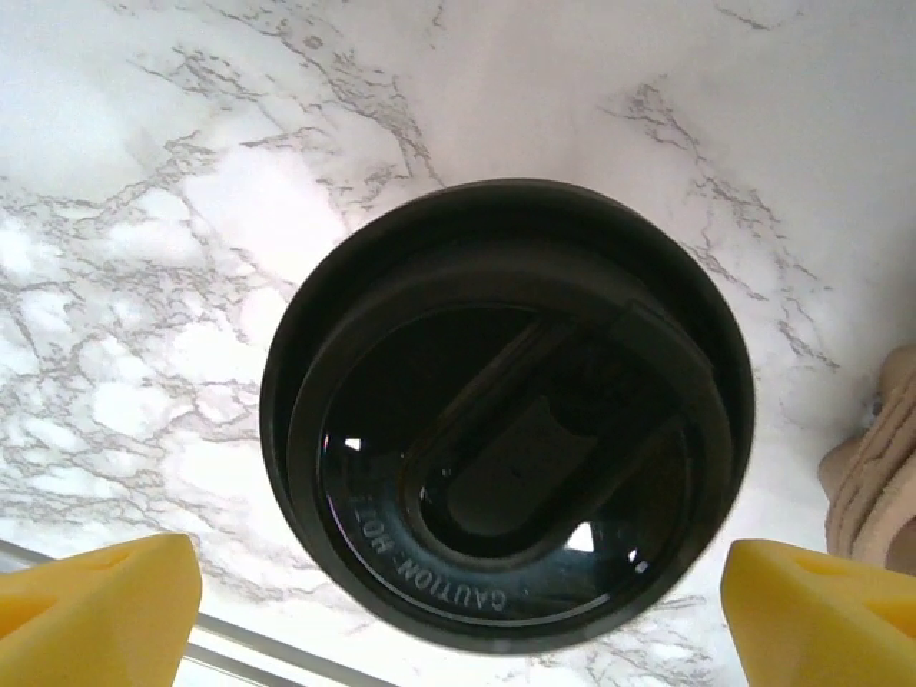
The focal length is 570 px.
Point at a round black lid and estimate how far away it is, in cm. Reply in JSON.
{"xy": [507, 397], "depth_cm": 9.3}
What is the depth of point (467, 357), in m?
0.092
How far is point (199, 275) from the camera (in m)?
0.207
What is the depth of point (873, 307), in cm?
20.0
